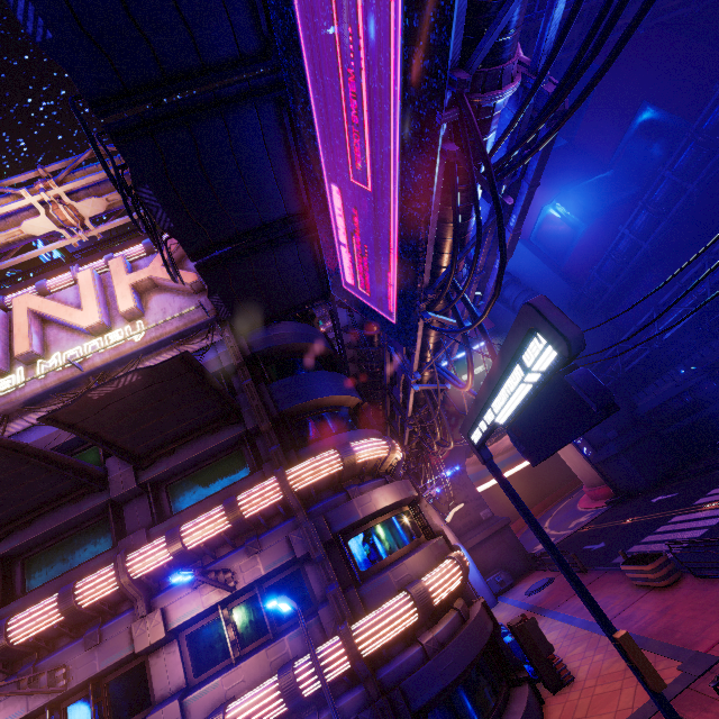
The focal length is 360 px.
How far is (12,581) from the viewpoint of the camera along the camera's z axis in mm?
11875

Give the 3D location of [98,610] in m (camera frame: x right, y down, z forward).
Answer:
(-7.80, 7.50, 10.74)

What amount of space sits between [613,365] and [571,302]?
27.9 feet

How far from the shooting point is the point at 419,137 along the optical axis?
662cm

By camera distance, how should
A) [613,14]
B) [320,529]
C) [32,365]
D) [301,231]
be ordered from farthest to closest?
1. [32,365]
2. [301,231]
3. [320,529]
4. [613,14]

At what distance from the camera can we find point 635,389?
3300cm

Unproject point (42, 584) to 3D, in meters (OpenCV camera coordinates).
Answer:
(-10.39, 7.37, 11.77)

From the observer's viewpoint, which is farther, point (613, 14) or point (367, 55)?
point (367, 55)

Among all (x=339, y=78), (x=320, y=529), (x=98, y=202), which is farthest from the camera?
(x=98, y=202)

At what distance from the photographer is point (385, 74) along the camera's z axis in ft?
20.5

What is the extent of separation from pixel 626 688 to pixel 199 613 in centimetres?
1205

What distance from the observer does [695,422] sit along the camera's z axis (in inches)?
1157

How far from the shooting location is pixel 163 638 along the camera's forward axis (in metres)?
10.3

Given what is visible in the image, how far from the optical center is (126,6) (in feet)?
22.2

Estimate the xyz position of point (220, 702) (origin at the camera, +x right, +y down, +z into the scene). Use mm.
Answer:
(-3691, 9129, 9562)

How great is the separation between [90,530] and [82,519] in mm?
515

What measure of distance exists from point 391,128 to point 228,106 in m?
4.23

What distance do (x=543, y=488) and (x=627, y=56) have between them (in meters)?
63.8

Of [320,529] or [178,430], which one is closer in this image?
[320,529]

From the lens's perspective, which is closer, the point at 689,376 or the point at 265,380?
the point at 265,380

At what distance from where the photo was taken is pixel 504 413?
6.71 meters

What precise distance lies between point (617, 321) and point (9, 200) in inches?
1764

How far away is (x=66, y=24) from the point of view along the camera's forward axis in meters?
6.57
